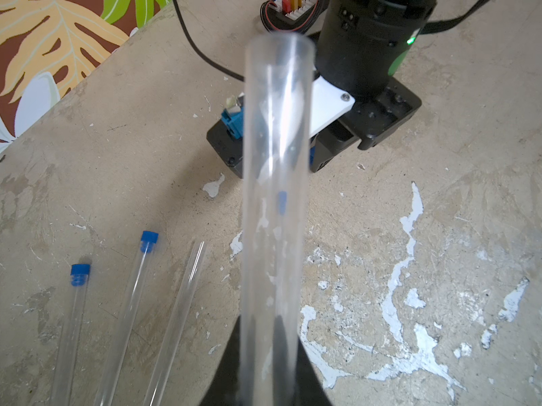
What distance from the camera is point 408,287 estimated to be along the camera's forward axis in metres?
0.210

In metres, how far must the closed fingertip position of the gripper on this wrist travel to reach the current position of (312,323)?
0.130

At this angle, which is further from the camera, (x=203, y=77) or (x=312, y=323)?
(x=203, y=77)

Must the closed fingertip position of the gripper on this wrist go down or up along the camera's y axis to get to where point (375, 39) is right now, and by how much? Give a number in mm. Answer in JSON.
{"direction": "up", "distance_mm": 135}

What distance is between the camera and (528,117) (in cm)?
25.2

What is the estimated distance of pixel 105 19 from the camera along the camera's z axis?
372 millimetres

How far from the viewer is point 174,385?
0.203 metres

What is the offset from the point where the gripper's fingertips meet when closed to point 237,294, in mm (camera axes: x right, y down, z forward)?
(-30, 34, 128)

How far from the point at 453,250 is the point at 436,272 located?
0.026 m

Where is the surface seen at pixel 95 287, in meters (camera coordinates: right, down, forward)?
(-0.191, 0.086, 0.243)

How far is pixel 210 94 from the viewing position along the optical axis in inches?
12.67

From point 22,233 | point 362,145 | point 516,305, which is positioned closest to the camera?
point 362,145

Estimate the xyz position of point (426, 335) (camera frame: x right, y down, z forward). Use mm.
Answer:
(130, 104, 196)

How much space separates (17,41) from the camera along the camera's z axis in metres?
0.307

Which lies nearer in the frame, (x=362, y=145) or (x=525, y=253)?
(x=362, y=145)

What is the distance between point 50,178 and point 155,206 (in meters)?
0.174

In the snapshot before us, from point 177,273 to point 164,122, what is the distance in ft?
0.651

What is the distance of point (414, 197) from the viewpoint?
0.777 ft

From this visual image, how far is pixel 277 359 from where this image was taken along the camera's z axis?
0.203 feet

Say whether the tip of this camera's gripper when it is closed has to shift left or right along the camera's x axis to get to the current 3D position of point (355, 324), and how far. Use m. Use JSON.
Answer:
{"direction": "right", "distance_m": 0.077}

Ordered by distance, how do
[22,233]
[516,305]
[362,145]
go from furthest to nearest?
1. [22,233]
2. [516,305]
3. [362,145]

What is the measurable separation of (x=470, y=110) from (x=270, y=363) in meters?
0.332

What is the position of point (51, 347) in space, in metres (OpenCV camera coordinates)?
(-0.223, 0.138, 0.226)

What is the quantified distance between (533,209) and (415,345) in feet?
0.543

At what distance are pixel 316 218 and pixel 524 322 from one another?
18.1 cm

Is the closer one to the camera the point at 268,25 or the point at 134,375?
the point at 134,375

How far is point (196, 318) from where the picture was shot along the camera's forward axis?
0.724 ft
